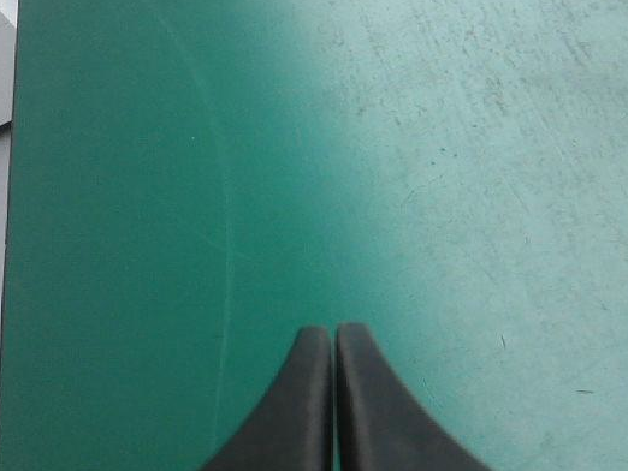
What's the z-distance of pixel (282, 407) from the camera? 87 millimetres
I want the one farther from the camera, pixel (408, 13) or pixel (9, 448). pixel (408, 13)
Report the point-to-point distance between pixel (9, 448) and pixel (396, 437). 440 millimetres
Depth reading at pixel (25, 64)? 621 millimetres
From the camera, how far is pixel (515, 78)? 451 millimetres
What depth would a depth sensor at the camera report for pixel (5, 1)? 1545 millimetres
